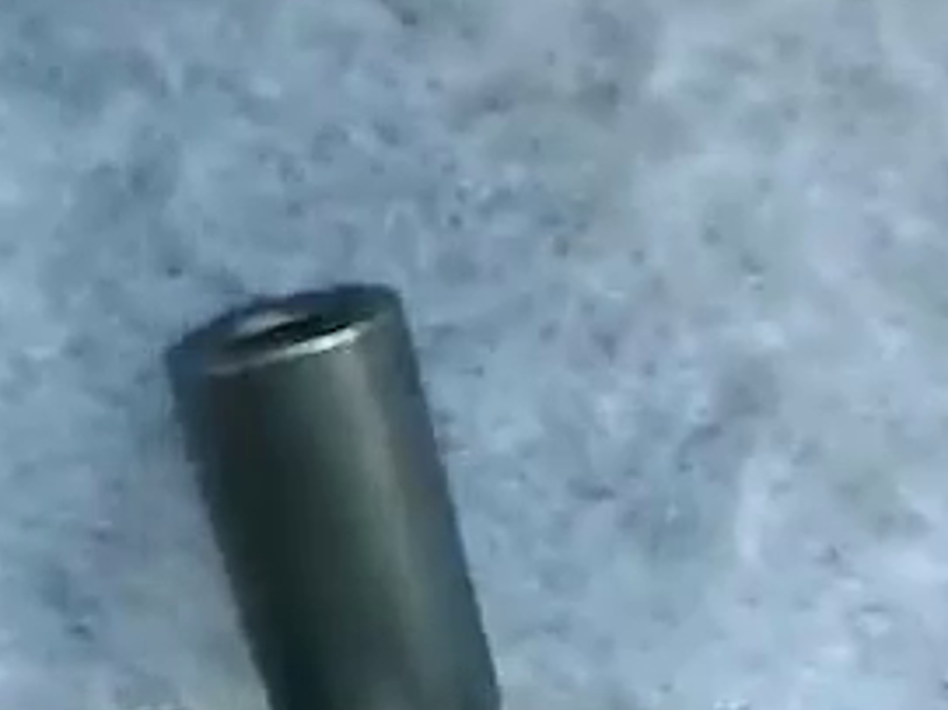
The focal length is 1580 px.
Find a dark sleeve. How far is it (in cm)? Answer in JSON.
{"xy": [334, 533], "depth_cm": 11.7}
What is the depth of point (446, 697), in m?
0.124
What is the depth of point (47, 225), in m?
0.121
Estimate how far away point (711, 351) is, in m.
0.126
